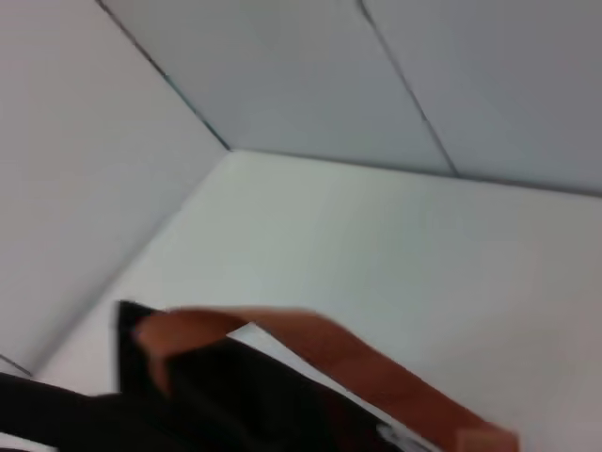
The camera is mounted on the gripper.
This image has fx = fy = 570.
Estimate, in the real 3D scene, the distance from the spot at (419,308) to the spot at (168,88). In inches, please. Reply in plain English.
distance from the spot at (419,308) to the spot at (168,88) is roughly 20 inches

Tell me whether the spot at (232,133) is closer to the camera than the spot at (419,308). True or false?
False

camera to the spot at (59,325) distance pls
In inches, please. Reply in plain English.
The spot at (59,325) is at a depth of 30 inches.

